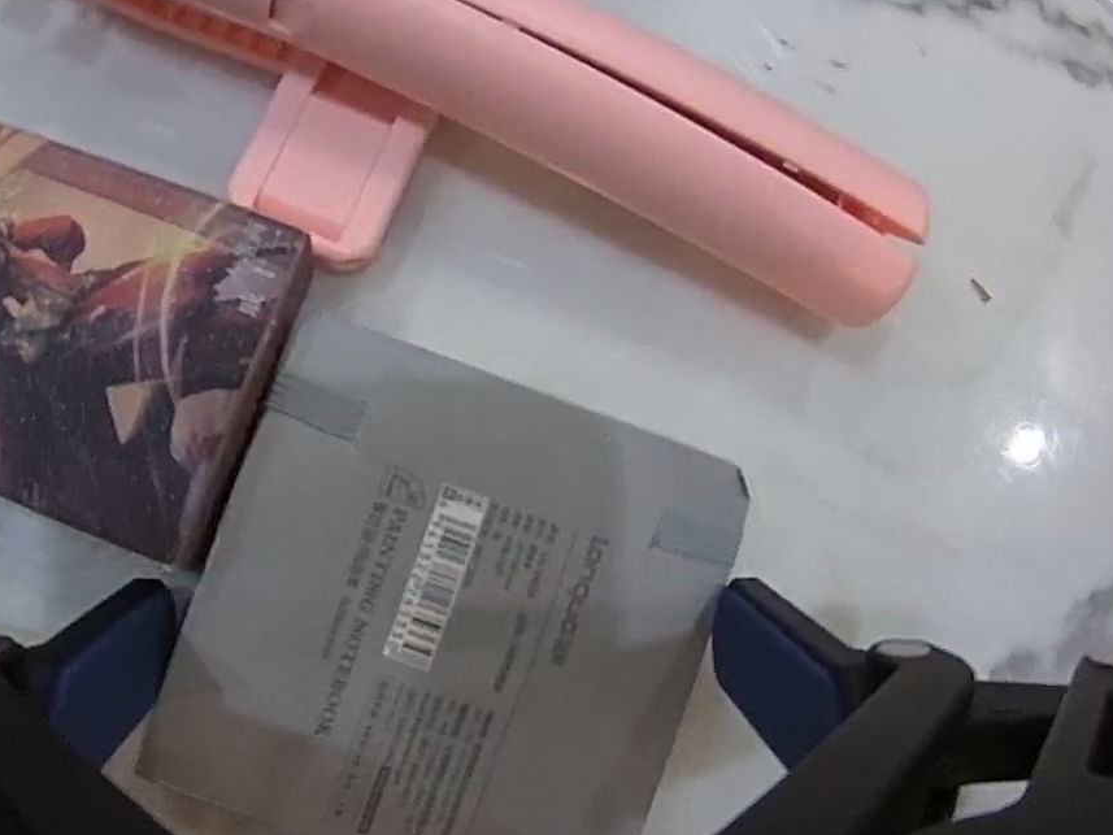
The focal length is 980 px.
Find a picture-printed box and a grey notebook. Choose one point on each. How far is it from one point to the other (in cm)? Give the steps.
Picture-printed box: pixel (38, 321), depth ≈ 14.5 cm
Grey notebook: pixel (479, 568), depth ≈ 13.2 cm
Difference in the image plane ≈ 7.7 cm
Depth difference = 14.5 − 13.2 = 1.3 cm
Distance = √(difference in the image plane² + depth difference²) = √(7.7² + 1.3²) = 7.8 cm
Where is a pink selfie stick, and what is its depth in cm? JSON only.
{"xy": [466, 35], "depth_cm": 14.7}
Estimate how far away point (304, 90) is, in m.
0.17
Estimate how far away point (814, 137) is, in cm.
15.5
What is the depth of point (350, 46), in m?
0.15
